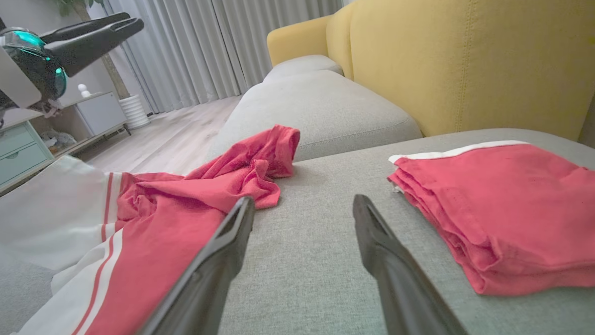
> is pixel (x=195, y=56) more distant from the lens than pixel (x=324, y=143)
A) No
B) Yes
B
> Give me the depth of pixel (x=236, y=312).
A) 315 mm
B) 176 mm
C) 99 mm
B
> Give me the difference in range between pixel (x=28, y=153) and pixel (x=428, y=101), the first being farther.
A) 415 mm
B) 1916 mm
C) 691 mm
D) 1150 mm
D
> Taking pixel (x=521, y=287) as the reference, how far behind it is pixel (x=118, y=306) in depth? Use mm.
22 mm
